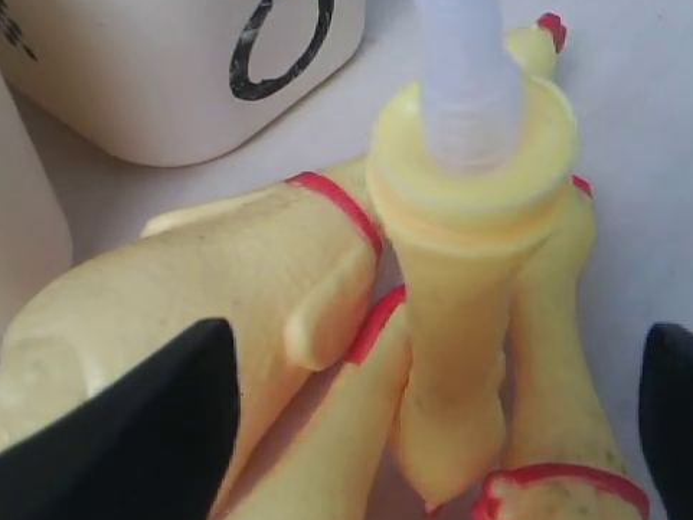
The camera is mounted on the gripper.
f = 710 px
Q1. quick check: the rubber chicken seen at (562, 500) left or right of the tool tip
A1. It's right for the rubber chicken seen at (562, 500).

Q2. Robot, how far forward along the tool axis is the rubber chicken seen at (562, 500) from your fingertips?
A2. About 39 mm.

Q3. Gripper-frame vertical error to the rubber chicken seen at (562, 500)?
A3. Move the gripper 67 mm down.

